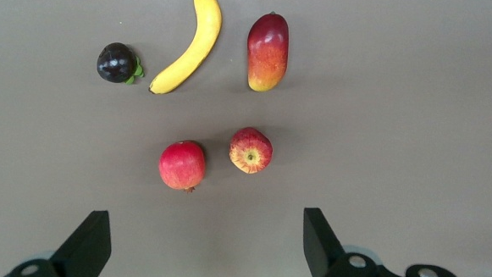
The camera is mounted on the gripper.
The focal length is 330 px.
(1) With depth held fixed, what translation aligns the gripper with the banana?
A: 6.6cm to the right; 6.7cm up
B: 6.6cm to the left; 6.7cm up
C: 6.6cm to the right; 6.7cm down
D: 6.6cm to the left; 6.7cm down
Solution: B
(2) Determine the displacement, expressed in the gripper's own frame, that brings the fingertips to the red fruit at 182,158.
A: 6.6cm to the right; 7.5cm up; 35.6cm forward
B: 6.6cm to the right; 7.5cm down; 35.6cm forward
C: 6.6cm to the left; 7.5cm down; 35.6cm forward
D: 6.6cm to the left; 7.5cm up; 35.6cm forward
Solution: C
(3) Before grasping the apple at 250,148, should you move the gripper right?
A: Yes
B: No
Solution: A
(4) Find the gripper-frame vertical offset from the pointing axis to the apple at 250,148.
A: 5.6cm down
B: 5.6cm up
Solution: A
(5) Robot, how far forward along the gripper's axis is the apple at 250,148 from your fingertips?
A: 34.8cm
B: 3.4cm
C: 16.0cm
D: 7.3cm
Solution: A
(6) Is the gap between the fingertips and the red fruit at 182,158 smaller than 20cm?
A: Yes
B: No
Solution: B
